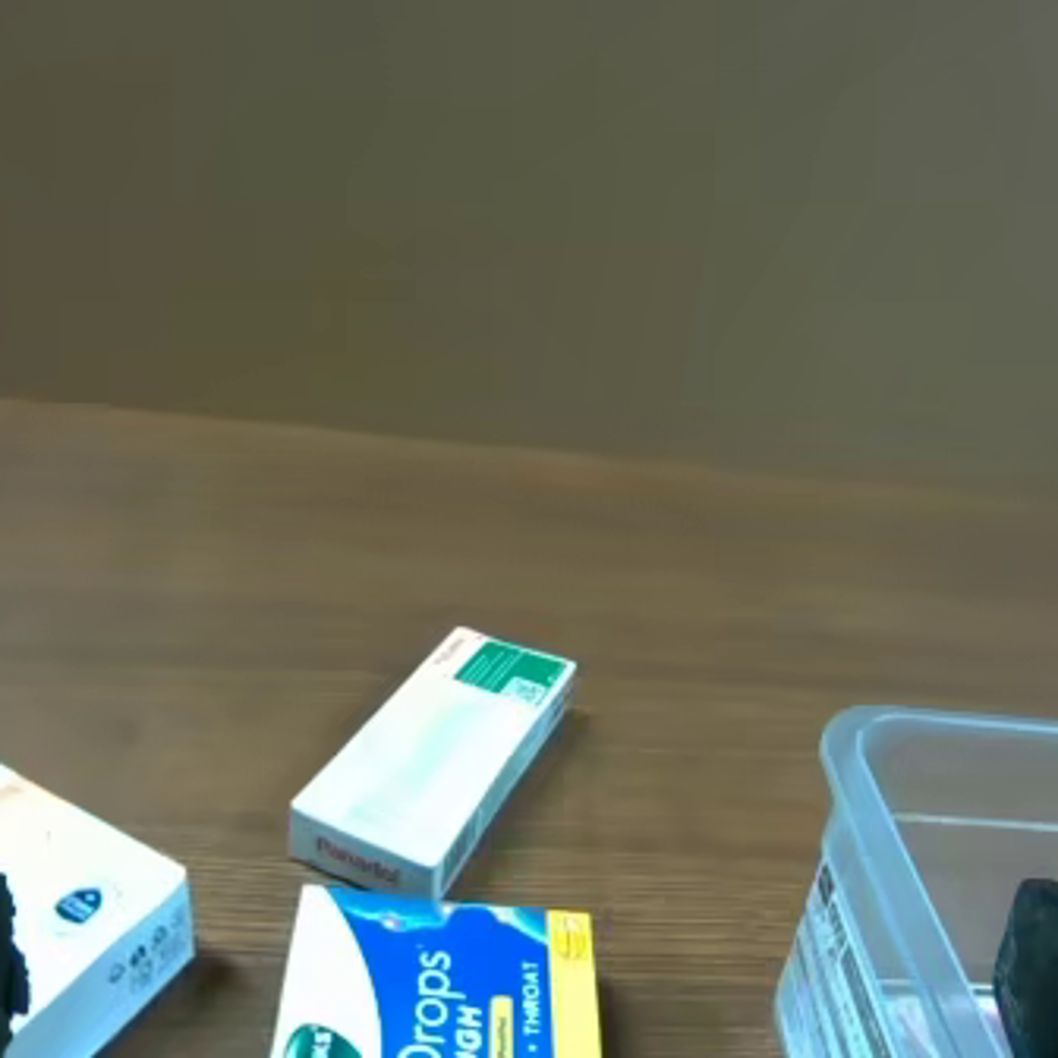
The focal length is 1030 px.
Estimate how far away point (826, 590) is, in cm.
52.0
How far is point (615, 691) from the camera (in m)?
0.418
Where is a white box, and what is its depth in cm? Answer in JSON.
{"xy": [392, 817], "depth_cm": 30.5}
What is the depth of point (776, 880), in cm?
33.6
